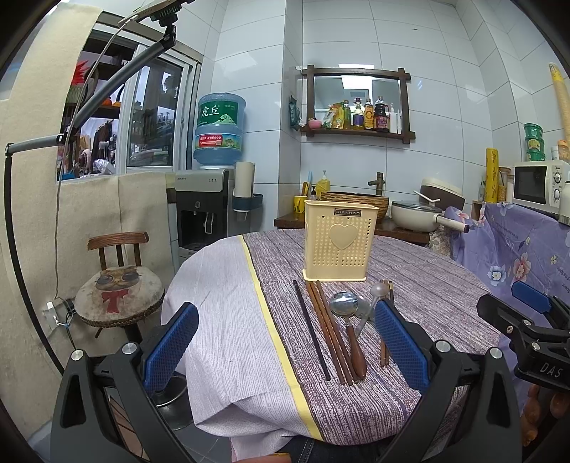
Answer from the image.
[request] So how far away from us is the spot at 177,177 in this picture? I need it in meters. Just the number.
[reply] 0.988
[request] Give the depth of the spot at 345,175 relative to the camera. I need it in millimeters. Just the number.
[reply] 1384
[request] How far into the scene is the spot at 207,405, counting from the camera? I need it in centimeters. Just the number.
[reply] 16.6
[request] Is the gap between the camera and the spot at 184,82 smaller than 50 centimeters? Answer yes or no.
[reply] No
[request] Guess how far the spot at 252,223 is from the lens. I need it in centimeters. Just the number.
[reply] 124.1
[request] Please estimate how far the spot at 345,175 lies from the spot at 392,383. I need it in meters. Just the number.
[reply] 1.370
